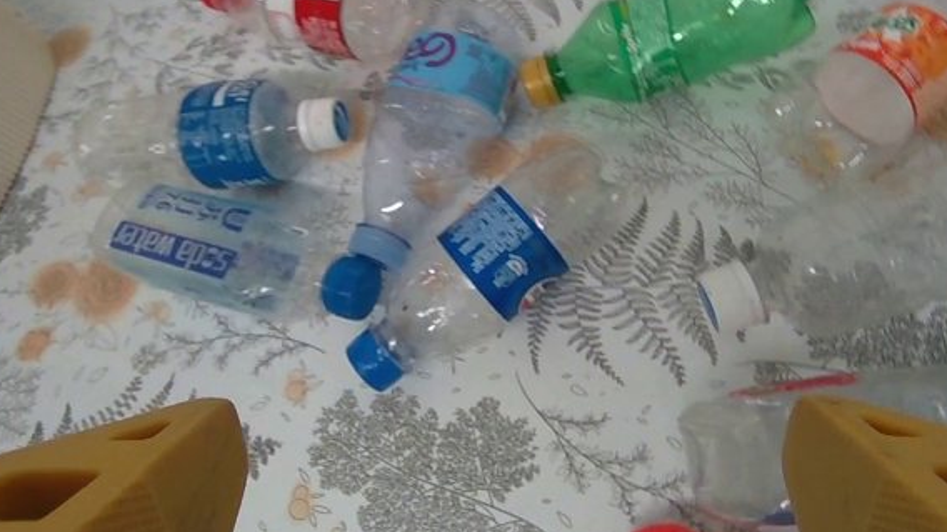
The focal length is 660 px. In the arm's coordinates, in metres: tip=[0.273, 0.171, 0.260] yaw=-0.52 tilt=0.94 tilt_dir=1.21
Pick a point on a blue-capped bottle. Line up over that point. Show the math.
Blue-capped bottle: pixel (554, 210)
Going straight down, the gripper lands at: (621, 492)
Error right in the picture ≈ -0.019 m
Error up in the picture ≈ 0.120 m
Picture right, in the arm's axes = (cos(yaw), sin(yaw)) = (cos(-0.52), sin(-0.52)) = (0.868, -0.497)
Picture up, in the arm's axes = (-sin(yaw), cos(yaw)) = (0.497, 0.868)
Move = error right * picture right + error up * picture up = -0.019 * (0.868, -0.497) + 0.120 * (0.497, 0.868) = (0.043, 0.114) m
Target = tip + move = (0.273, 0.171) + (0.043, 0.114) = (0.316, 0.285) m
Length of the move = sqrt(0.043^2 + 0.114^2) = 0.122 m
Already lined up (within 0.02 m)? 0.122 >= 0.02, so no
